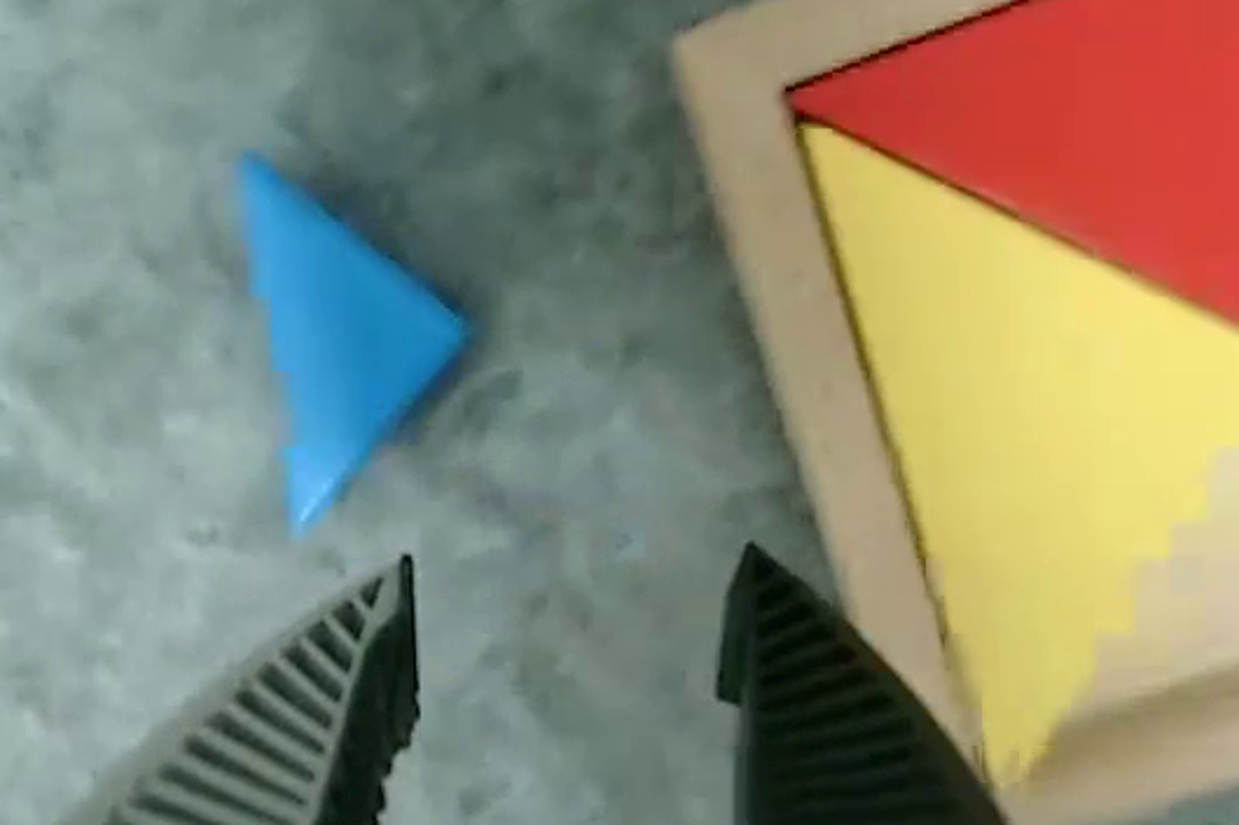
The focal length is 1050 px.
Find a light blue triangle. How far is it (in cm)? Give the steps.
Location: (342, 328)
Edge pixels: (269, 343), (458, 312)
Size in the image = √((458 − 269)² + (343 − 312)²) = 192 px
True size ≈ 2.4 cm
Distance from the camera = focal length × true size ÷ size in the image = 1050 × 2.4 ÷ 192 = 13.1 cm
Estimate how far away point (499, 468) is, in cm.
14.4
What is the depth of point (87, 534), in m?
0.15
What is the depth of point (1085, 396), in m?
0.13
